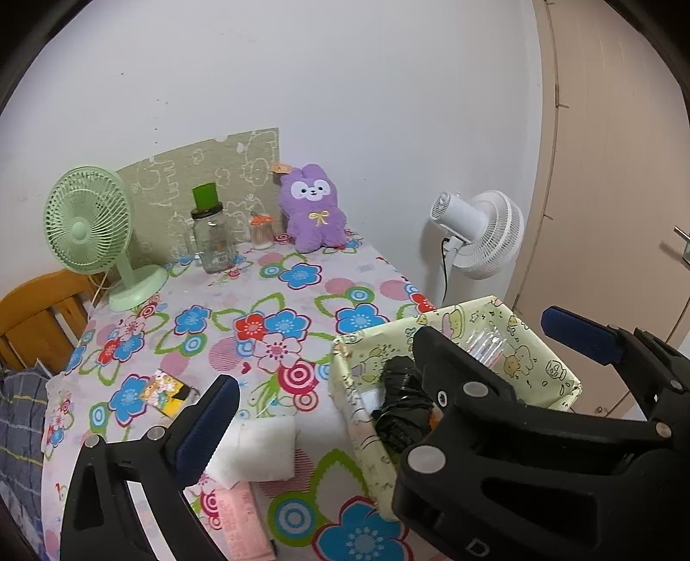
1. Suppose the pink packet at <245, 513> and the purple plush bunny traded spots. Would the pink packet at <245, 513> then be nearer the camera than the purple plush bunny?
no
2. Dragging both straight at the camera, does the pink packet at <245, 513> reach it before the purple plush bunny?
yes
